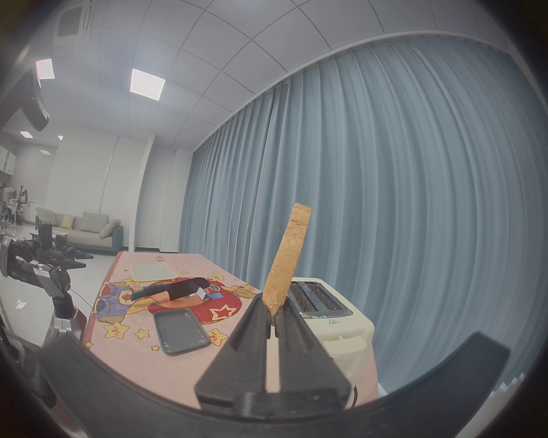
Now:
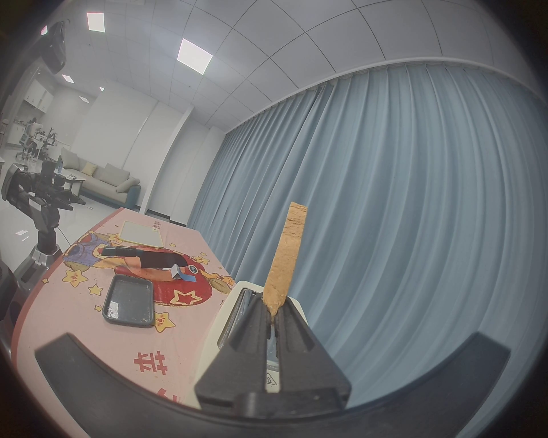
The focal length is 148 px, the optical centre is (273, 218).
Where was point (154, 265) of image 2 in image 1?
[181, 294]
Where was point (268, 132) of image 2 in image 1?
[236, 143]
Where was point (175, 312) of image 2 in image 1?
[221, 325]
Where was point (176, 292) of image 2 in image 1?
[212, 310]
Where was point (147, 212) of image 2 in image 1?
[136, 250]
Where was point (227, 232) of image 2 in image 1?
[222, 247]
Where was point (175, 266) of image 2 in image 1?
[200, 289]
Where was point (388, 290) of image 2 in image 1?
[384, 255]
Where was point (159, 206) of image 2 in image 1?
[146, 241]
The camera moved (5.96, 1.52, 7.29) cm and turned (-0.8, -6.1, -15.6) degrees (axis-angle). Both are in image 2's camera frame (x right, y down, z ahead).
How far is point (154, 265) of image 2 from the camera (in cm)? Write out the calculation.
Match in image 1: (181, 294)
Lens distortion: too large to triangulate
Depth by eye ~ 38.2 cm
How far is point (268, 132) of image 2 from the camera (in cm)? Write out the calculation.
Match in image 1: (236, 143)
Lens distortion: too large to triangulate
Depth by eye ~ 183.4 cm
